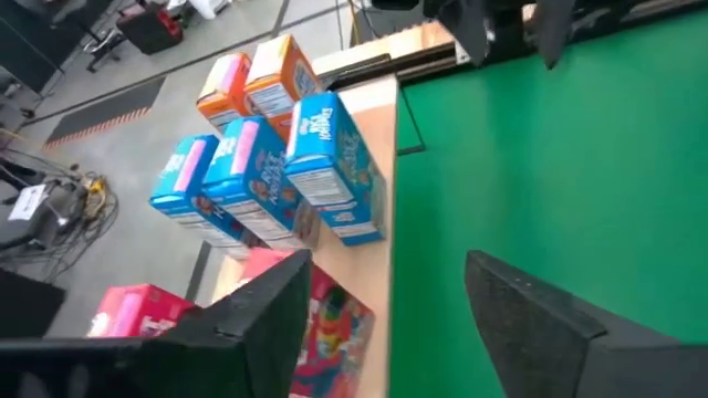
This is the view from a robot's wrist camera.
Determine which of the red box seen at (141, 310) and the orange box seen at (225, 104) is farther from the gripper's fingertips and name it. Answer: The orange box
Does the claw lie to the right of the blue box seen at (247, 186) here? Answer: Yes
Starting from the orange box seen at (225, 104), which way in the image do you go to reach the blue box seen at (247, 186): up or down? Answer: Down
